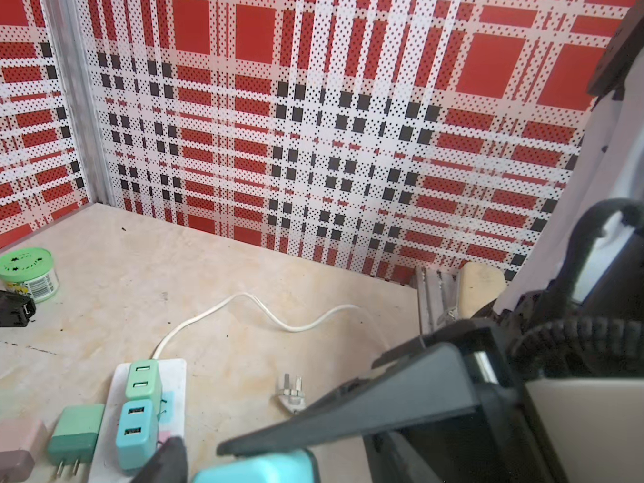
Q: Suppose the green charger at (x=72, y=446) gets bumped rightward in the photo. Does that move it toward the centre?
[A] yes
[B] no
A: A
Q: Which side should I shove the white power strip from, right or left, so it slides out of the frame across the more distant side edge?
[A] right
[B] left
A: B
Q: Pulling the white power strip toward the side edge of the photo it's closest to: left or right?
[A] left
[B] right
A: A
